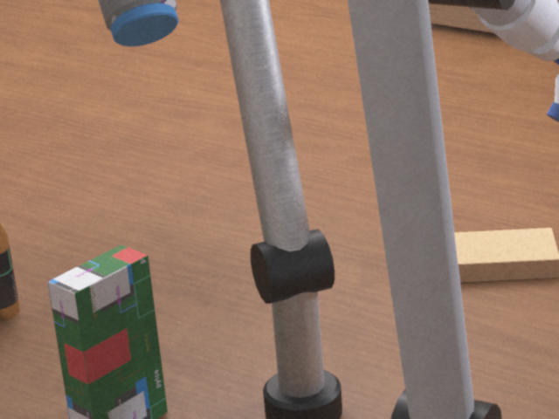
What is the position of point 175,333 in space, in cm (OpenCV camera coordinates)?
(-11.0, 13.2, 166.9)

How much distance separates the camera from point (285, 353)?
4.785 ft

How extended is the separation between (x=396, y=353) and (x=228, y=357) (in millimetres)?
173

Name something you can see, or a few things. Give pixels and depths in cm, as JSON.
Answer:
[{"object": "box", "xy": [109, 338], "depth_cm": 144.6}]

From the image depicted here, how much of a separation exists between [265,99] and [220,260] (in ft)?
1.480

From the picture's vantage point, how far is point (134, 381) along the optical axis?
1.486 m

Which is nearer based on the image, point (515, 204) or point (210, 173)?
point (515, 204)

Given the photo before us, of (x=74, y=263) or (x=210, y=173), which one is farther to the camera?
(x=210, y=173)

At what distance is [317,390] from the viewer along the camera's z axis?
1.479 meters

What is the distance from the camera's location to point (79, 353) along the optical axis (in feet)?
4.696

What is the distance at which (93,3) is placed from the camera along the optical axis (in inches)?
106.09

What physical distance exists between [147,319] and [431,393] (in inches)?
15.21

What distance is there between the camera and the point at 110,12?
174.6 cm

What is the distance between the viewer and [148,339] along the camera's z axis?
1.484 meters

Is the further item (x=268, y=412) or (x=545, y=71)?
(x=545, y=71)

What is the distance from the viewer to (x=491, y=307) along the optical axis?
1668mm

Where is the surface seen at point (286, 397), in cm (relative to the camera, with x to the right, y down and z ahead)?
(0.6, 17.7, 147.6)

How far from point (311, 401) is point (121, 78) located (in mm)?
1008
